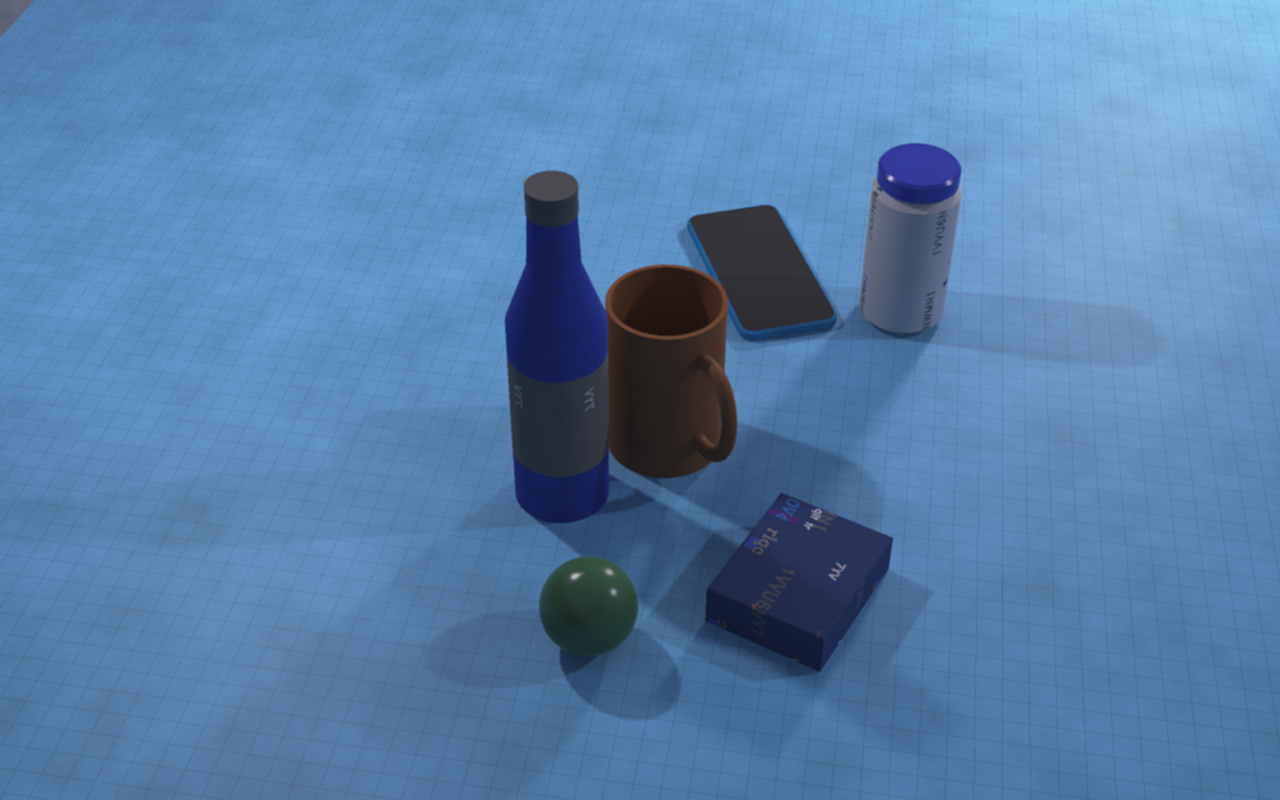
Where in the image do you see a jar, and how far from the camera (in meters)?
(910, 237), 1.138 meters

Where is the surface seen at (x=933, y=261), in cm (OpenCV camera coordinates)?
(20.0, -9.4, 115.4)

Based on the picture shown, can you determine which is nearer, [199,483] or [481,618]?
[481,618]

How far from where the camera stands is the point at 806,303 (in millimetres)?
1212

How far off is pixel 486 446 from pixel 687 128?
414 mm

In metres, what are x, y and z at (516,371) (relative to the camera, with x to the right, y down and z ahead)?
(-0.072, -0.017, 0.989)

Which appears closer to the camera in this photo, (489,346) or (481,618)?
(481,618)

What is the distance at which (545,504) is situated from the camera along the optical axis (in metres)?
1.048

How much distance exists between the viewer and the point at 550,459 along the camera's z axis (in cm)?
102.1

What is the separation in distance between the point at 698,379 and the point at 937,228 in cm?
21.5

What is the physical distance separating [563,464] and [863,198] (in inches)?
16.69

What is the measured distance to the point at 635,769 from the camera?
91.6cm

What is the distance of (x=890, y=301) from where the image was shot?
1.177m

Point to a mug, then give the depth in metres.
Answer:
(668, 371), 1.029 metres

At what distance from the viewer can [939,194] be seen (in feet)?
3.676

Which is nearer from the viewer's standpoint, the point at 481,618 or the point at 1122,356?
the point at 481,618

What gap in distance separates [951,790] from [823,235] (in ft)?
1.670

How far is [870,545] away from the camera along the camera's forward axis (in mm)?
1003

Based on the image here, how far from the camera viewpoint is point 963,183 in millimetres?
1344
